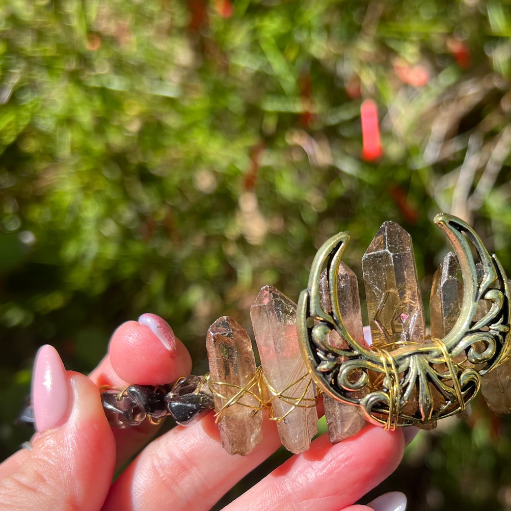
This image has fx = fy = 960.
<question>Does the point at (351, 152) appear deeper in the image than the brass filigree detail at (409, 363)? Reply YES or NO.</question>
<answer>YES</answer>
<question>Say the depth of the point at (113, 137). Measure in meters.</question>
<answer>About 0.272m</answer>
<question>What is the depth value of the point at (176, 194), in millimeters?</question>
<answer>About 280mm</answer>
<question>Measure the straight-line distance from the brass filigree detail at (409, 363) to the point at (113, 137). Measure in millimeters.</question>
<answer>About 121mm</answer>
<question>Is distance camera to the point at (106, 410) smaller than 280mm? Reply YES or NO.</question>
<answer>YES</answer>
